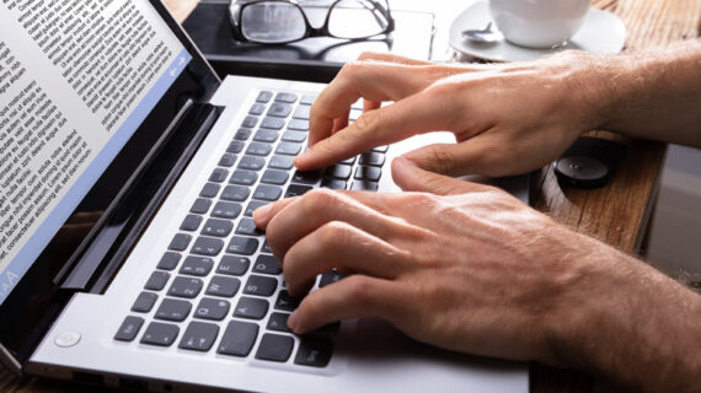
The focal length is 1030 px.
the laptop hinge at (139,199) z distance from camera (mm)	974
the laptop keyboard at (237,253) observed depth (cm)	90.9
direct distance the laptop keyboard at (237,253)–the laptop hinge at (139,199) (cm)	12.8
